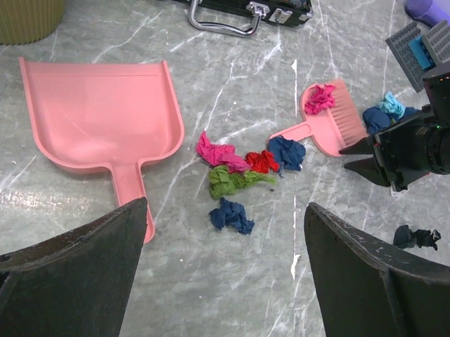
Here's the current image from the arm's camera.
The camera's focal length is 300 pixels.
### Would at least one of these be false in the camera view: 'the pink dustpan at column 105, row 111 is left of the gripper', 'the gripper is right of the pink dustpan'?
No

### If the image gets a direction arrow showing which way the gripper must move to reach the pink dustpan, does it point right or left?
Left

